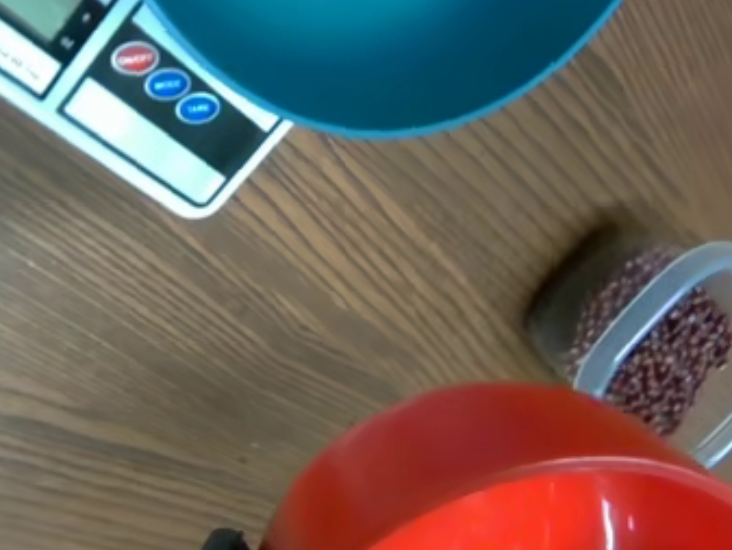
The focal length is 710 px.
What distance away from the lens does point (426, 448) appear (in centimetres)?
7.9

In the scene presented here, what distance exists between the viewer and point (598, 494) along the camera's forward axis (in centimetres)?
10.6

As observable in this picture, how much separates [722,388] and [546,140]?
0.21m

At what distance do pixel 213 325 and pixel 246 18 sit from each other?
0.15m

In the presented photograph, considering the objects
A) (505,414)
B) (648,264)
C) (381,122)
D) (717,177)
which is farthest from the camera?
(717,177)

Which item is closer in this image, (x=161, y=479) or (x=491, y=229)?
(x=161, y=479)

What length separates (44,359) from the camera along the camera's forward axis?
0.947ft

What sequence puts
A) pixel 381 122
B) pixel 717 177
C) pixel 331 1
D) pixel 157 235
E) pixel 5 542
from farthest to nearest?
1. pixel 717 177
2. pixel 5 542
3. pixel 157 235
4. pixel 331 1
5. pixel 381 122

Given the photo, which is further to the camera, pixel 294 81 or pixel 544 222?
pixel 544 222

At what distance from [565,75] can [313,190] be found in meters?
0.14

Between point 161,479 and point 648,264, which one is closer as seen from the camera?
point 161,479

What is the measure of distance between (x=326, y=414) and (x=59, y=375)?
146 millimetres

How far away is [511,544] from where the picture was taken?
0.10 m

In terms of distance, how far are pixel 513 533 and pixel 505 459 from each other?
0.116 feet

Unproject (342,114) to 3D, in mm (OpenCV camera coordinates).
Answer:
(-7, -44, 198)

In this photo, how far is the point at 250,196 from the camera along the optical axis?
302mm

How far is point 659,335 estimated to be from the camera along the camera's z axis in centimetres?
41.4

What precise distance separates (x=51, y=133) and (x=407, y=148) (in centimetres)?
15.5

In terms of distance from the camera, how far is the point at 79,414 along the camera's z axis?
0.31 metres

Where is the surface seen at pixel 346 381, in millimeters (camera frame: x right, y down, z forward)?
(-11, 57, 378)

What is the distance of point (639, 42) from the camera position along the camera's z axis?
36.8cm

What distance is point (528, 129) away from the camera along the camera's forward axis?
359 mm

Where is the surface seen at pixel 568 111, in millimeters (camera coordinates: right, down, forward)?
(98, -79, 366)
